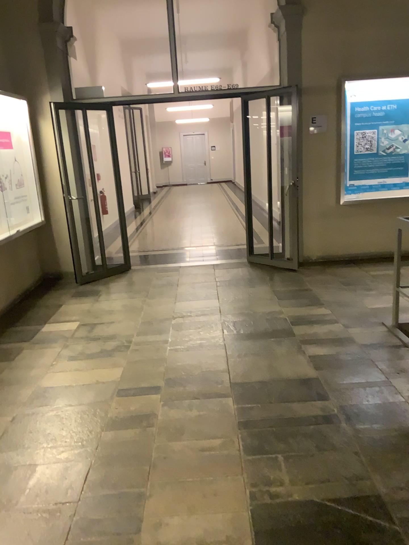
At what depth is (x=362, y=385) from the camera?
2.86 m

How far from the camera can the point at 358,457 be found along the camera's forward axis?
221 cm

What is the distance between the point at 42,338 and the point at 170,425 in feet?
6.17

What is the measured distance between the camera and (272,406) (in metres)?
2.70

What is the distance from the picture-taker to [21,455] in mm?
2408

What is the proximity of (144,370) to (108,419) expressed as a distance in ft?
2.02

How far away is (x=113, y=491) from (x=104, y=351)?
5.33 feet

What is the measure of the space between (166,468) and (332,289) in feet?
10.0

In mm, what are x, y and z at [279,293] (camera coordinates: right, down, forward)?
(787, 285, 4727)

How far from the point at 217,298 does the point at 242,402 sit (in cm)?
201

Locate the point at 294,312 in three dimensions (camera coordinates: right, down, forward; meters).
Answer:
(0.84, 0.43, 4.19)

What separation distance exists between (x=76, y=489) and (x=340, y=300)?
10.2 feet

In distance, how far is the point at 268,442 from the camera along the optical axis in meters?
2.37

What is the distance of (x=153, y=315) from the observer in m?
4.38

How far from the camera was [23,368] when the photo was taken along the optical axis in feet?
11.2

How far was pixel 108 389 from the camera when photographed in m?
3.03

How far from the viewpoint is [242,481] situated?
211 centimetres

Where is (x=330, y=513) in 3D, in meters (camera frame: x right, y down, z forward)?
(0.53, 1.03, 1.89)

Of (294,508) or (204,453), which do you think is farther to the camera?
(204,453)
